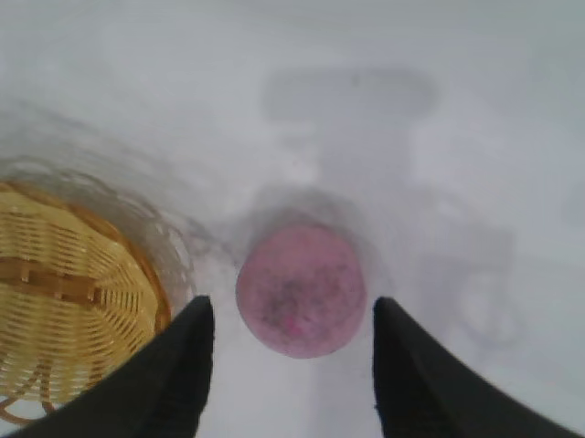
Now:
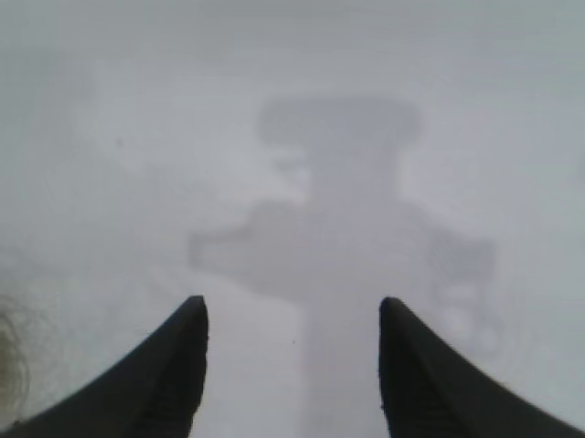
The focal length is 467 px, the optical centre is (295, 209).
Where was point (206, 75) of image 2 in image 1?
[471, 14]
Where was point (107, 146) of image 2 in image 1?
[332, 76]
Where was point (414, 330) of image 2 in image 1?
on the gripper
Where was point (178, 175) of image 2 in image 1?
[407, 125]
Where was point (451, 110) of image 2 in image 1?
out of view
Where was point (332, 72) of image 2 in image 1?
out of view
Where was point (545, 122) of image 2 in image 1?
out of view
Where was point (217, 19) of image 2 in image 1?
out of view
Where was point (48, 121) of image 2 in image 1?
[271, 34]
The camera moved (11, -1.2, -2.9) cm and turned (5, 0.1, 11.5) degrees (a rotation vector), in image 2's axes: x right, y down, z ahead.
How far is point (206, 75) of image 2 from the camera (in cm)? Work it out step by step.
Same point in image 1: (471, 14)
Lens distortion: small
Without the rotation = (471, 14) rotated by (-5, -0.1, -11.5) degrees = (427, 31)
Shift in x = 427 - 206 = 221 px
Pixels from centre = 427 - 295 = 132 px
Depth = (focal length × move right - pixels from centre × move ahead) / shift = (467 × 11 - 132 × (-2.9)) / 221 = (5137 - (-382.8)) / 221 = 5519.8 / 221 = 25.0 cm
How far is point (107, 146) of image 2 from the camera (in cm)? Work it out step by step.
Same point in image 1: (332, 76)
Lens distortion: small
Without the rotation = (332, 76) rotated by (-5, -0.1, -11.5) degrees = (308, 114)
Shift in x = 308 - 107 = 201 px
Pixels from centre = 308 - 295 = 13 px
Depth = (focal length × move right - pixels from centre × move ahead) / shift = (467 × 11 - 13 × (-2.9)) / 201 = (5137 - (-37.7)) / 201 = 5174.7 / 201 = 25.7 cm
